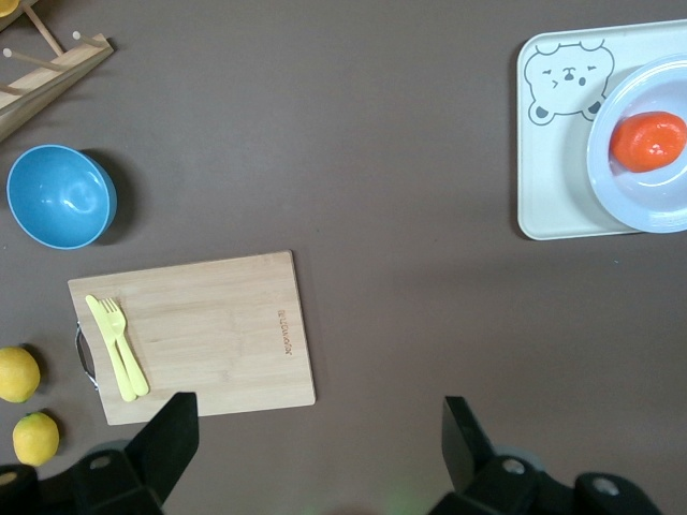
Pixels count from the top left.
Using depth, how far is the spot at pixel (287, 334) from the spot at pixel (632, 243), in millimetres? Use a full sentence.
Measured point to point, the spot at pixel (287, 334) and the spot at pixel (632, 243) are 512 millimetres apart.
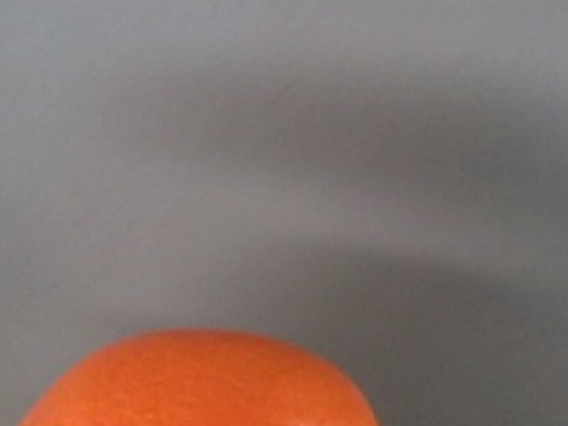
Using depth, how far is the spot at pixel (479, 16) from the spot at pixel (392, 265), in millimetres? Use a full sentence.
Measured point to point, the spot at pixel (479, 16) and the spot at pixel (392, 265) are 89 millimetres apart.
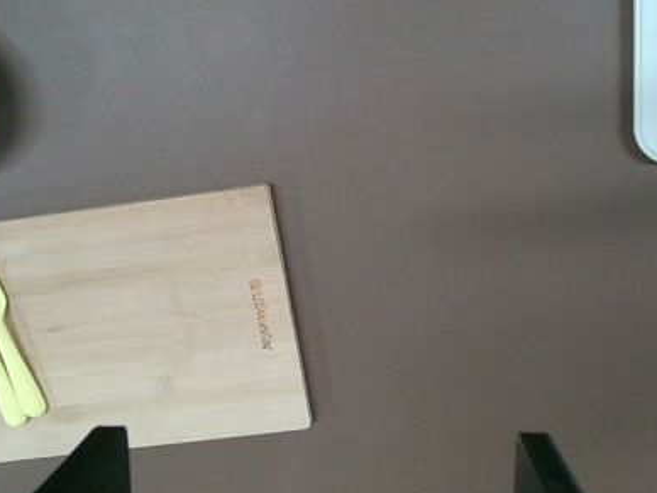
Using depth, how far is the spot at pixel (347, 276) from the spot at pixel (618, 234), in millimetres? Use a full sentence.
Measured point to point, the spot at pixel (347, 276) and the spot at pixel (618, 234) are 249 millimetres apart.
